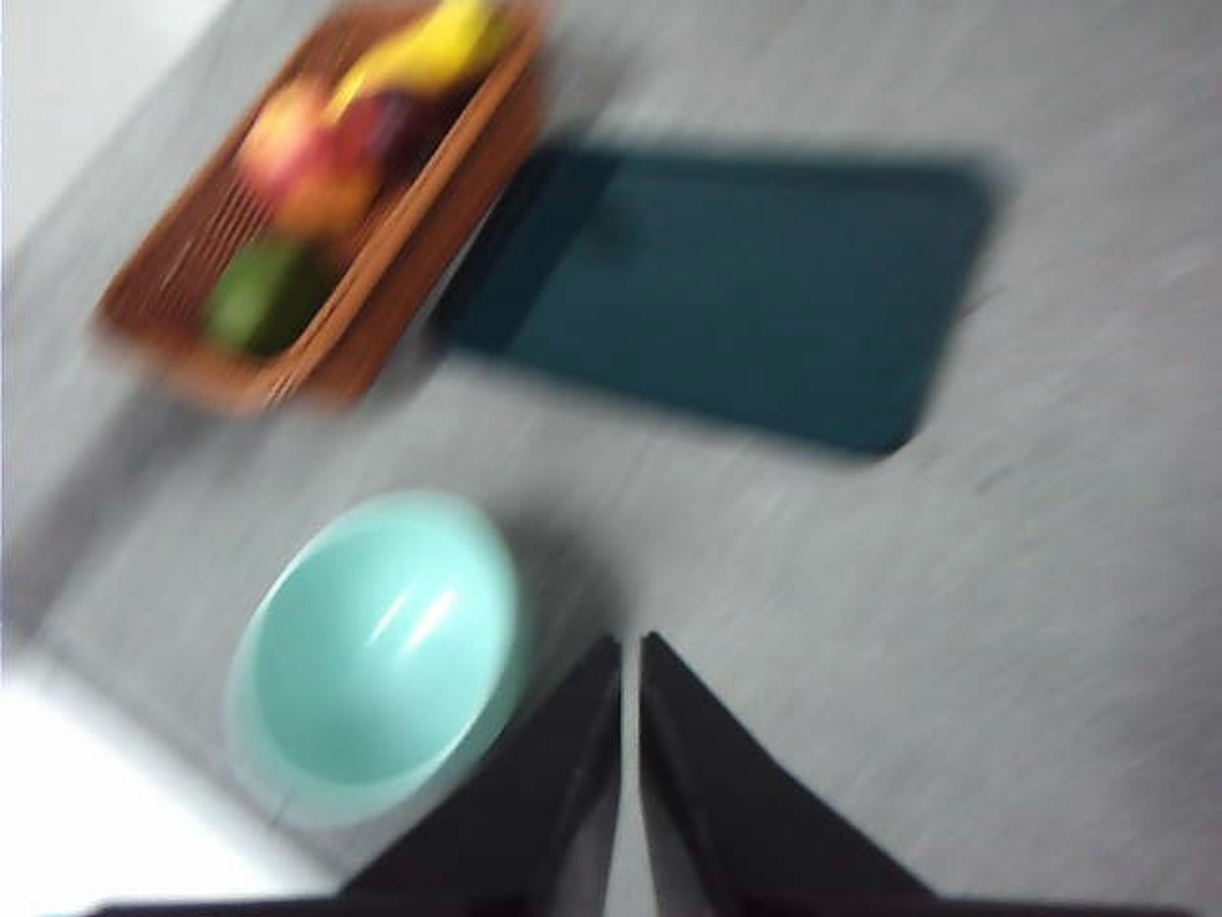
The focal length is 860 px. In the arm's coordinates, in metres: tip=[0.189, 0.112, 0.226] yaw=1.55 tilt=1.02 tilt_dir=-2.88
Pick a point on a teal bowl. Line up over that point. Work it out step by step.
Teal bowl: pixel (379, 669)
Where the gripper would land: (878, 875)
Offset right in the image ≈ -0.199 m
Offset up in the image ≈ 0.088 m
Image right, in the arm's axes = (cos(yaw), sin(yaw)) = (cos(1.55), sin(1.55)) = (0.021, 1.000)
Image up, in the arm's axes = (-sin(yaw), cos(yaw)) = (-1.000, 0.021)
Move = offset right × image right + offset up × image up = -0.199 × (0.021, 1.000) + 0.088 × (-1.000, 0.021) = (-0.092, -0.197) m
Goal = tip + move = (0.189, 0.112) + (-0.092, -0.197) = (0.097, -0.085) m
Distance to move = √((-0.092)² + (-0.197)²) = 0.217 m
Lined up already (within 0.02 m)? 0.217 ≥ 0.02, so no
